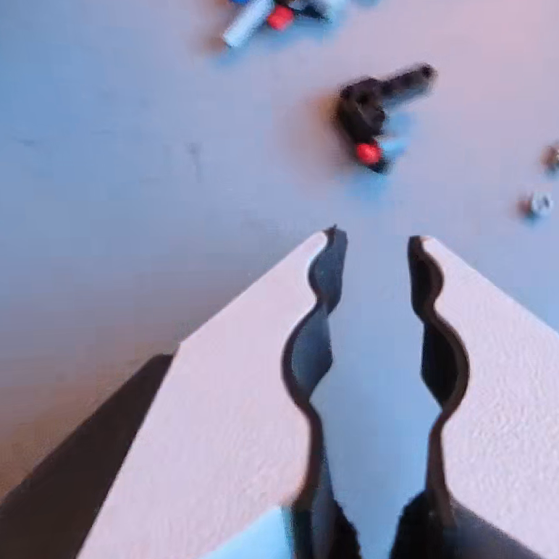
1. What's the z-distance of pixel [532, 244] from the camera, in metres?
I'd say 0.186 metres.
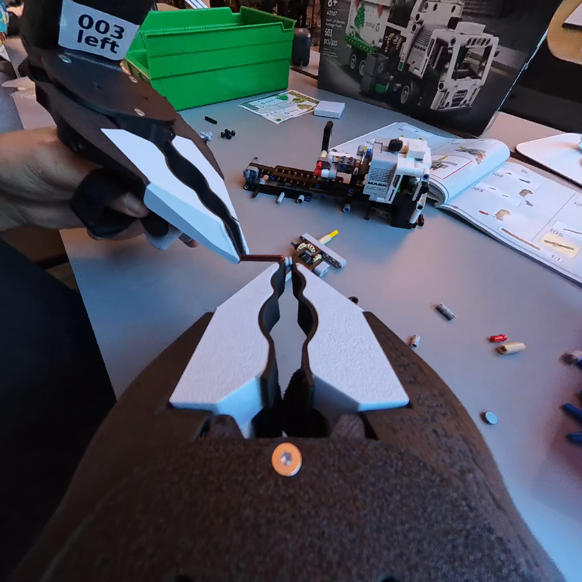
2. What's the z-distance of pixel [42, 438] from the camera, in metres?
I'd say 0.149 metres.
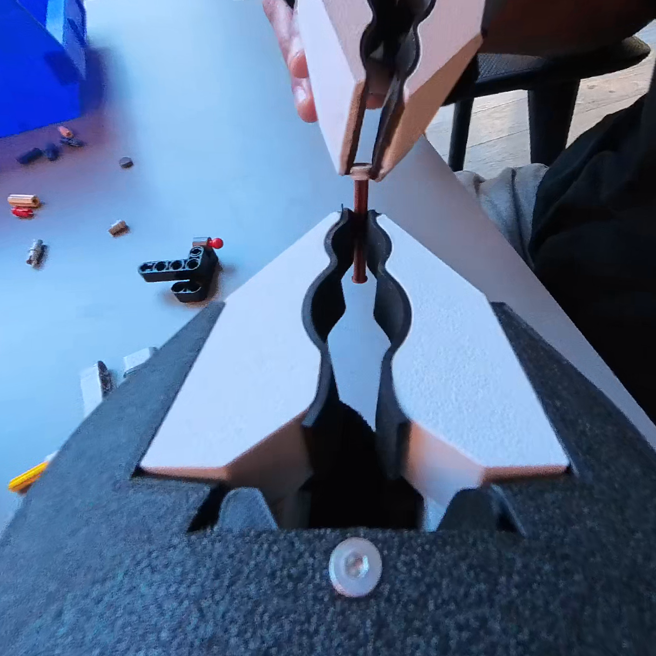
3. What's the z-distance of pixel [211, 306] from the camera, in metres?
I'd say 0.098 metres.
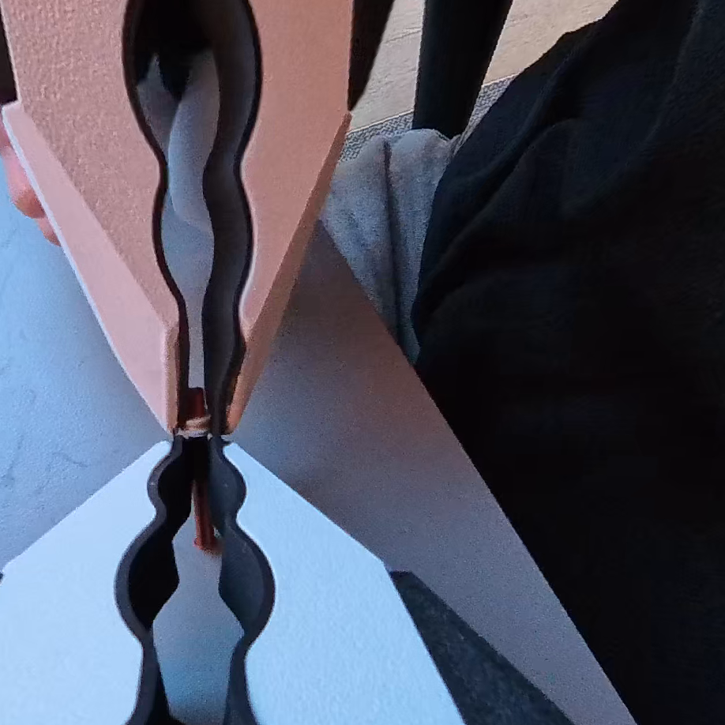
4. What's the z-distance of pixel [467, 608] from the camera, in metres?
I'd say 0.155 metres.
